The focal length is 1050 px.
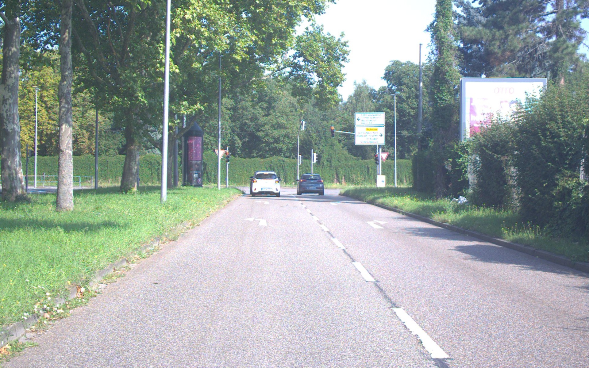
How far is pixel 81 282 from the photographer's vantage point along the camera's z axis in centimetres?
1224

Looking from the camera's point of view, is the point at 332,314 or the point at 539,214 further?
the point at 539,214

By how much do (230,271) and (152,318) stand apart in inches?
182

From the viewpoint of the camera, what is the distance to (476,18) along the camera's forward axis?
191 feet

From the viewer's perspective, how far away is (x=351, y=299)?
40.4 ft

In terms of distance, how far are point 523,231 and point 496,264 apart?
21.0ft

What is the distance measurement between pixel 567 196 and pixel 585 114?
1718mm

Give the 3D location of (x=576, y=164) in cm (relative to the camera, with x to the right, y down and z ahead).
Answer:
(592, -32, 2188)

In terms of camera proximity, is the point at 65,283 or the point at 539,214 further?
the point at 539,214

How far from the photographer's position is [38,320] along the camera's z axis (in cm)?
968

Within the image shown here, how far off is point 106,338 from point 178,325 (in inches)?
35.4

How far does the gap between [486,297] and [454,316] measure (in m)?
1.83

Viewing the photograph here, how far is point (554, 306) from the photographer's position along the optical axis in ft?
40.0

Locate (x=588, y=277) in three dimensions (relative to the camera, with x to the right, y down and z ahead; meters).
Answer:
(4.42, 1.44, 15.67)

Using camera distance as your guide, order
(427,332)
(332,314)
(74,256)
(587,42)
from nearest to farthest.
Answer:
(427,332) → (332,314) → (74,256) → (587,42)

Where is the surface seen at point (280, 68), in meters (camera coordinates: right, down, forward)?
(-0.76, -7.23, 68.45)

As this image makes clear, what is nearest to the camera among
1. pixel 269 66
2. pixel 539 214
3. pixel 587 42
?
pixel 539 214

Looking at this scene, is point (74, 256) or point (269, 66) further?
point (269, 66)

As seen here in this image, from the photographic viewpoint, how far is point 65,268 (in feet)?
40.5

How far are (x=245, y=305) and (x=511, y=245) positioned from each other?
1149 cm

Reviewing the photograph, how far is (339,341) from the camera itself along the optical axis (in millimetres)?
9514

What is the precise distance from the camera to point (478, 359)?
8.61 meters

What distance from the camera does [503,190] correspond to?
3168 centimetres
